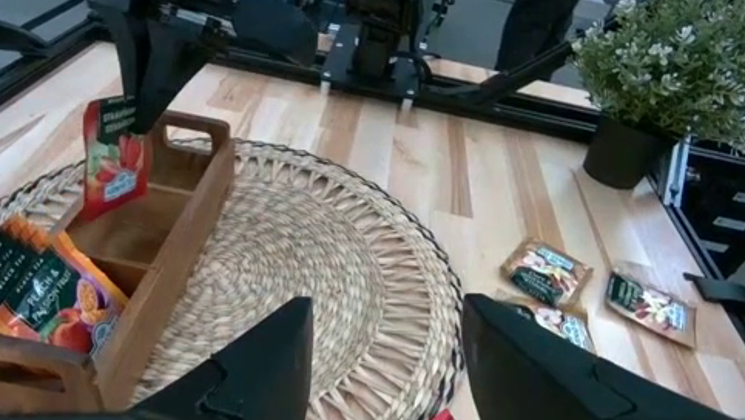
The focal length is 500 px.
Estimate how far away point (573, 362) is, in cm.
7.3
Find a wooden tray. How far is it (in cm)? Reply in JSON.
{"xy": [145, 238], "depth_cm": 38.1}
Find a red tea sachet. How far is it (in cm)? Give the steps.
Pixel: (117, 161)
Edge pixels: (115, 207), (118, 97)
Size in the image = √((118 − 115)² + (207 − 97)²) = 110 px
True size ≈ 7.0 cm
Depth = focal length × true size ÷ size in the image = 500 × 7.0 ÷ 110 = 31.8 cm
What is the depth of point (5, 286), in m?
0.252
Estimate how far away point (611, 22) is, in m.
0.522
